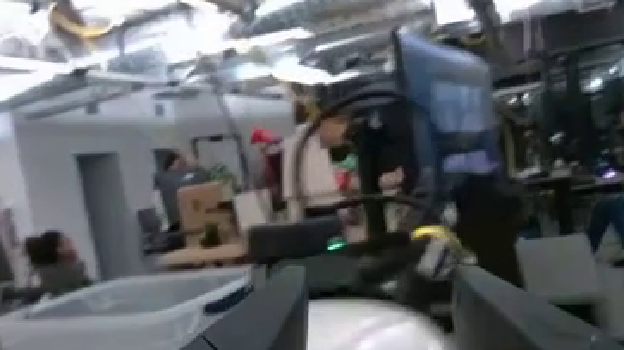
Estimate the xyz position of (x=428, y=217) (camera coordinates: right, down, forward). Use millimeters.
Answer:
(114, 41, 537)

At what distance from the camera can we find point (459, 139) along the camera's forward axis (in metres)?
1.145

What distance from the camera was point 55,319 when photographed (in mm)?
866

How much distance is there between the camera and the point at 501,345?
81 mm

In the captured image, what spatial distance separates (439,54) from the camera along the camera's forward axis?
108.5cm

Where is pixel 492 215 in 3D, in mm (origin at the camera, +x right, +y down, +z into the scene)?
(208, 46, 629)

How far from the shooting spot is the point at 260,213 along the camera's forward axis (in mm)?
2263

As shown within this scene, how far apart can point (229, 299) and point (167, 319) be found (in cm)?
11.1

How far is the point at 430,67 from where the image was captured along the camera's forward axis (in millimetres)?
1047

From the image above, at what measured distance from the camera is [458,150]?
1129 millimetres

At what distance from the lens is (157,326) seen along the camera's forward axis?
2.645 ft

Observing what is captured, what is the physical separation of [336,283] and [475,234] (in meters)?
0.328

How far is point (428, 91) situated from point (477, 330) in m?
0.978

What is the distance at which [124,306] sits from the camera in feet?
3.725

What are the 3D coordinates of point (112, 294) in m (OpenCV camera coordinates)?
(-0.405, 0.244, 1.142)
